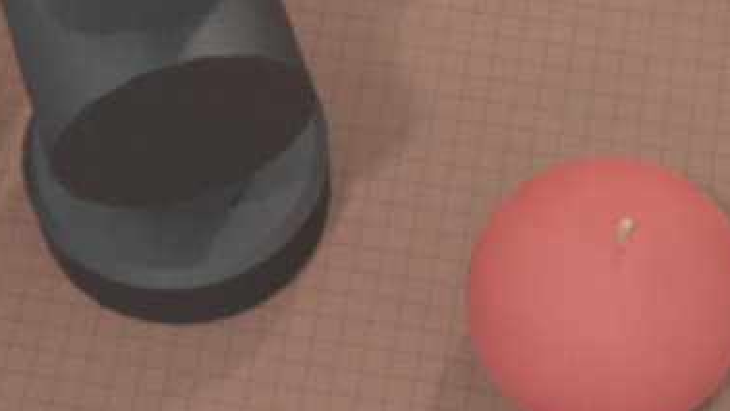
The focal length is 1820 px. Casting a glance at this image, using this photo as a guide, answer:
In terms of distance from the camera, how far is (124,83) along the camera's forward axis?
0.424 metres

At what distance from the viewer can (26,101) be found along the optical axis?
578mm

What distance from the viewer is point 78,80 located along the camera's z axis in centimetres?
43.0

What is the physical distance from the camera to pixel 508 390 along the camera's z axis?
19.54 inches

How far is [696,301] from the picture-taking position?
473 millimetres

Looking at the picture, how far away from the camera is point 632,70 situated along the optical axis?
581mm

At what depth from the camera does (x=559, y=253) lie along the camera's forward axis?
0.475 metres

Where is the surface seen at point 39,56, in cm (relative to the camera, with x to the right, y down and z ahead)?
(-7.9, -3.6, 44.3)

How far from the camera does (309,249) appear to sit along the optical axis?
544 millimetres

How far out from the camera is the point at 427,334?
1.776ft
